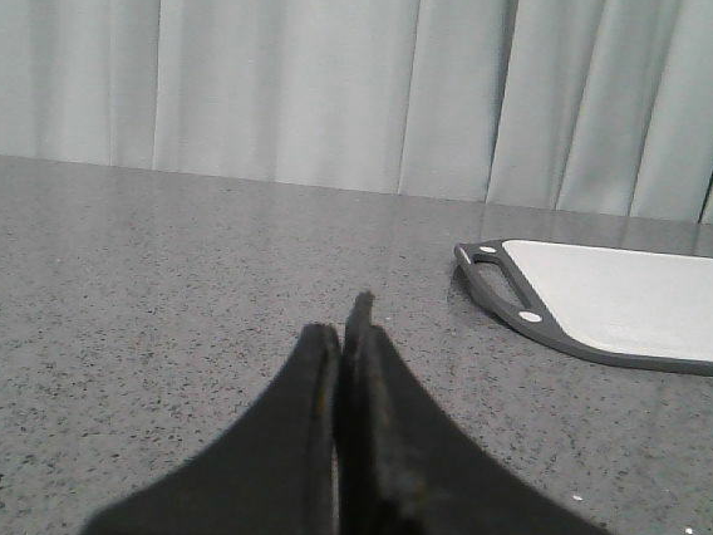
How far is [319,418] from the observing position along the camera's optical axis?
0.088 m

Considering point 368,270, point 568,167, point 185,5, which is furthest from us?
point 568,167

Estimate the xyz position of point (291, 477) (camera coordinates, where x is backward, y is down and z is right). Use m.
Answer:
(-0.068, 0.023, -0.007)

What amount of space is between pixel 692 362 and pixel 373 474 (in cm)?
38.1

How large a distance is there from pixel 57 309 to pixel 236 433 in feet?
1.169

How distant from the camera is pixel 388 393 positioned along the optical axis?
0.094 m

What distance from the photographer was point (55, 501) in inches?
9.45

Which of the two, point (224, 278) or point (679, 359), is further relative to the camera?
point (224, 278)

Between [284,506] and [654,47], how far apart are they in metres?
0.825

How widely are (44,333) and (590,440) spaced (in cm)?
30.4

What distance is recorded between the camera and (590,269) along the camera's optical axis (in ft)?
1.837

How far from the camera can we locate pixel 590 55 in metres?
0.743

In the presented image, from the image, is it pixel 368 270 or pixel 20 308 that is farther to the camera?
pixel 368 270

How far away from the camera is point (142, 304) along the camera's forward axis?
1.343ft

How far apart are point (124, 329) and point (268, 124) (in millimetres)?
453

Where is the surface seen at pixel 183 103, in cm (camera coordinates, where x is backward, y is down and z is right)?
(-75.9, -20.5, -21.6)

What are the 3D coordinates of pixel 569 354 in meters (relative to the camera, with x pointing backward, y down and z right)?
(-0.403, 0.056, 0.137)

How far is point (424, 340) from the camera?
399mm

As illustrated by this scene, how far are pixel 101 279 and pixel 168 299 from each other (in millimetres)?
60

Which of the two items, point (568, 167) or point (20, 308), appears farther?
point (568, 167)

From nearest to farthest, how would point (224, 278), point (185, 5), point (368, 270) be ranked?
point (224, 278)
point (368, 270)
point (185, 5)

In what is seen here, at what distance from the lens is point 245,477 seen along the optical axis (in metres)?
0.068

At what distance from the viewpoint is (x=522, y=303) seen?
18.76 inches
